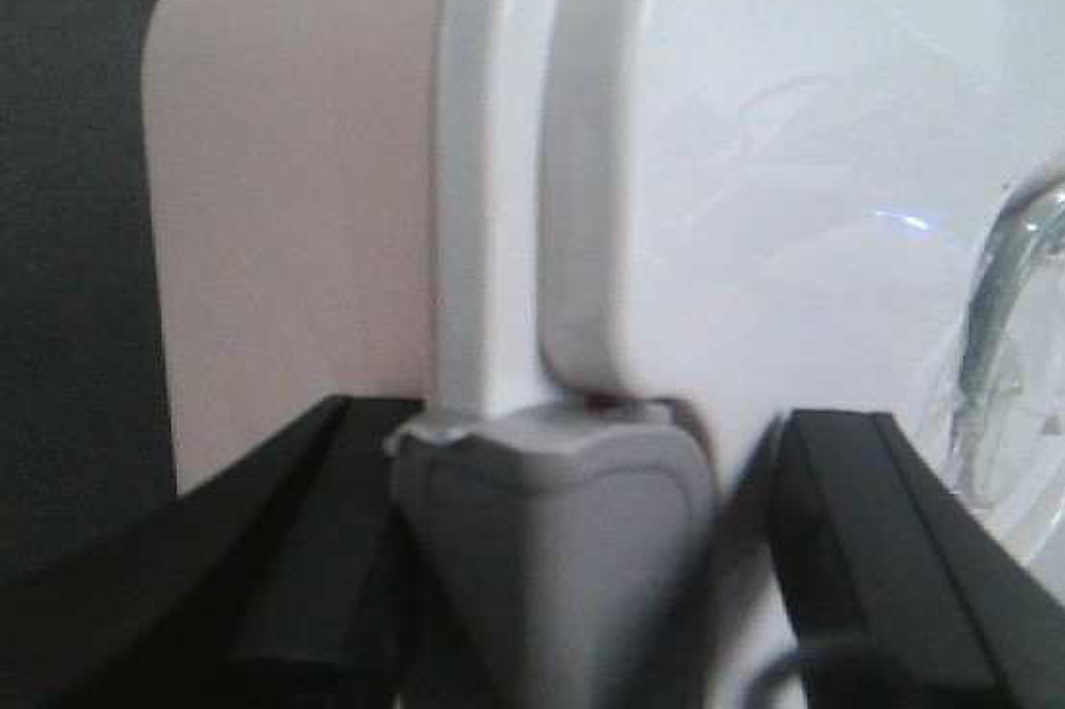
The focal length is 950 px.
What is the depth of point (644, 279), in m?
0.091
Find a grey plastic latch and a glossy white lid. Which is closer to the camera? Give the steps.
Grey plastic latch: pixel (548, 581), depth ~ 8.4 cm
Glossy white lid: pixel (827, 137), depth ~ 10.8 cm
Comparison: 8.4 < 10.8
Closer: grey plastic latch
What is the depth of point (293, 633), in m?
0.075
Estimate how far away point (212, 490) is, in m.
0.086
